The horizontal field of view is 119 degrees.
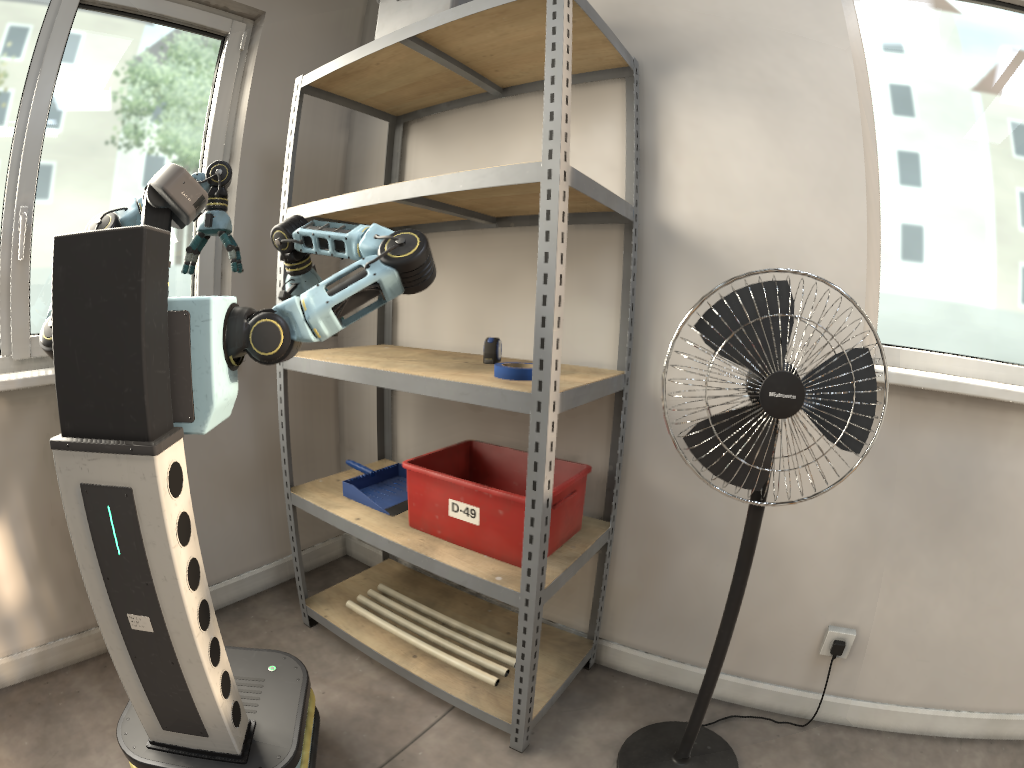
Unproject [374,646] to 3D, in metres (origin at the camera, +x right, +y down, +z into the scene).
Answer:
(-0.413, 0.788, 1.302)

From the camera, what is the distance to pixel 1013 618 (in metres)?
0.713

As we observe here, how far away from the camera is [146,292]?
0.549m

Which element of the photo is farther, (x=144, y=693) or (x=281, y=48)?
(x=281, y=48)

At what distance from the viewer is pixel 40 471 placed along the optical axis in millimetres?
938

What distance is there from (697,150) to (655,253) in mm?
295

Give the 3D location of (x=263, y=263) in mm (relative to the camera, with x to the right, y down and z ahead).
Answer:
(-872, -423, 1551)

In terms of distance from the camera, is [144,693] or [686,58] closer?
[144,693]

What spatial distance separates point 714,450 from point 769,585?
611 mm

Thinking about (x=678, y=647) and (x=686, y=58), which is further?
(x=678, y=647)

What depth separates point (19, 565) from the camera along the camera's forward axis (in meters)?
0.855

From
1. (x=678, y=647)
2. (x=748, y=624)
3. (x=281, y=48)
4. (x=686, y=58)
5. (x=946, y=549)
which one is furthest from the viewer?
(x=281, y=48)

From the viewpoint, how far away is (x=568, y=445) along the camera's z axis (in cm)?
139.5

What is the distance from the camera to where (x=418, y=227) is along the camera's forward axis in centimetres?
157.1

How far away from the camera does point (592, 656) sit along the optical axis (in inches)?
53.92

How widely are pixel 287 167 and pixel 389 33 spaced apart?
0.493m

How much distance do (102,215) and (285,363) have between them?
2.213ft

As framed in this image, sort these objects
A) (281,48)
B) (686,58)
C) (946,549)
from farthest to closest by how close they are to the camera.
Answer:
(281,48)
(686,58)
(946,549)

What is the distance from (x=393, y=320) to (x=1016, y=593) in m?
2.142

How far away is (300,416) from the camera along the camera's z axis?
5.832 ft

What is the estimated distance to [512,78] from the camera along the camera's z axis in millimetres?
1263

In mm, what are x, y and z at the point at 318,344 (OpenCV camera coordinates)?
(-750, -153, 1813)

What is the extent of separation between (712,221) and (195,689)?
148.9 centimetres
